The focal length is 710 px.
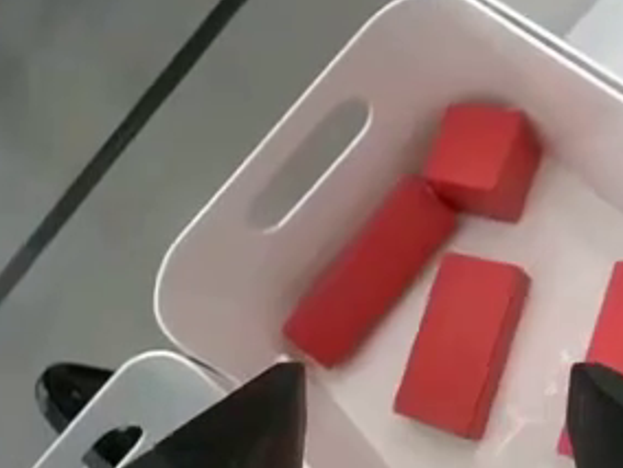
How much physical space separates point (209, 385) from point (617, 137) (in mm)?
150

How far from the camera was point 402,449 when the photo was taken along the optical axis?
25.4 cm

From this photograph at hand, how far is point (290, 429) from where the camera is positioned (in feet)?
0.292

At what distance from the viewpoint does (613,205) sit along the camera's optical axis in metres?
0.244

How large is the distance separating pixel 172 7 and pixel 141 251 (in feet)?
2.075

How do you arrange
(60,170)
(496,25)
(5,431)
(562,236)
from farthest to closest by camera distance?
(60,170) → (5,431) → (562,236) → (496,25)

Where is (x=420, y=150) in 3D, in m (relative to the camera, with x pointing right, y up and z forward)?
(0.041, 0.031, 0.264)

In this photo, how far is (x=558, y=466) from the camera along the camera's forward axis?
226 millimetres

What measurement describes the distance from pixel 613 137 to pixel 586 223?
5.6cm

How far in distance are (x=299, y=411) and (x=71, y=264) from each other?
5.505 feet

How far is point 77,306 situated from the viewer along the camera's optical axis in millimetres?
1630

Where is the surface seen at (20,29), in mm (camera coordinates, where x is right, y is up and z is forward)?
(-831, 582, 2123)

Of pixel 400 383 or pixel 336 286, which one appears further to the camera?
pixel 336 286

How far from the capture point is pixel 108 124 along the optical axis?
178.0 cm

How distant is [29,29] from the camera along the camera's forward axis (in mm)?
2096

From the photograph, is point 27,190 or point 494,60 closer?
point 494,60

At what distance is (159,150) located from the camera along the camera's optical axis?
165.9 cm

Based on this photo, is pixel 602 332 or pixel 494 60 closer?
pixel 602 332

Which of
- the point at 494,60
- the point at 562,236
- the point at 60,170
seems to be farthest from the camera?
the point at 60,170

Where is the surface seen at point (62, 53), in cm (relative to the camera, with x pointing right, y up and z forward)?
(-66.4, 47.9, 197.4)

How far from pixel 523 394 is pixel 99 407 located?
0.467ft

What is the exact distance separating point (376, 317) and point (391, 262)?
0.071 feet

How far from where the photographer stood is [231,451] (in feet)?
0.247
